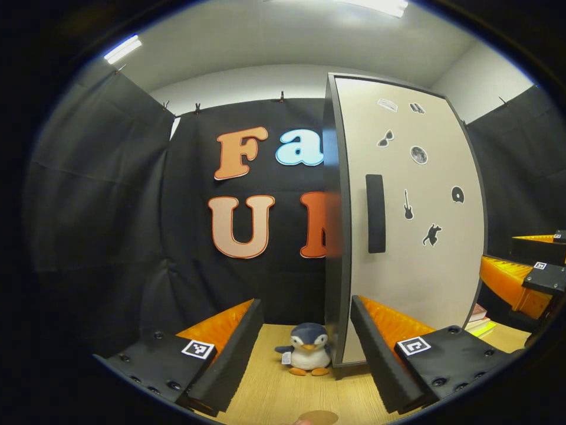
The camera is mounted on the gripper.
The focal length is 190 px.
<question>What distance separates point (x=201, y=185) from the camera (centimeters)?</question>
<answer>About 89.6 centimetres.</answer>
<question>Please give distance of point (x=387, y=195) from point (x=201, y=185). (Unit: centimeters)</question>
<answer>About 85.5 centimetres.</answer>
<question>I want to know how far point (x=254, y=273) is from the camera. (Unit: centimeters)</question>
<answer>About 79.1 centimetres.</answer>
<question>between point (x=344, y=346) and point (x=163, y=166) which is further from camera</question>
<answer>Point (x=163, y=166).</answer>
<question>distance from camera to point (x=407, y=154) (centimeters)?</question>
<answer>About 30.5 centimetres.</answer>
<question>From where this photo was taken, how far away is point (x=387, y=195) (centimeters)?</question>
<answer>About 30.5 centimetres.</answer>
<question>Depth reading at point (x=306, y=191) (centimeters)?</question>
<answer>About 80.6 centimetres.</answer>
